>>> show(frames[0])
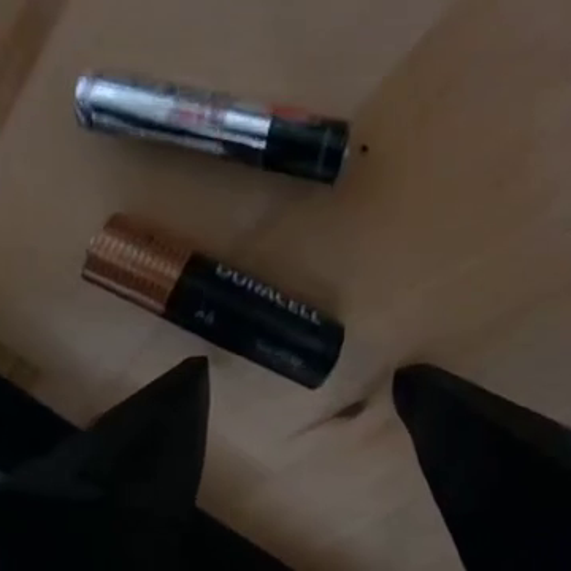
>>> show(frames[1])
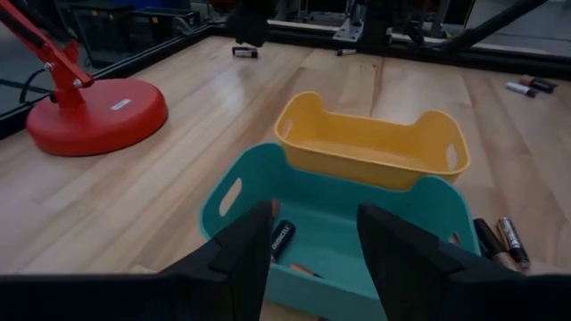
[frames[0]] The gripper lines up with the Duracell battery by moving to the left.
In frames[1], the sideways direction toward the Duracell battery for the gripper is right.
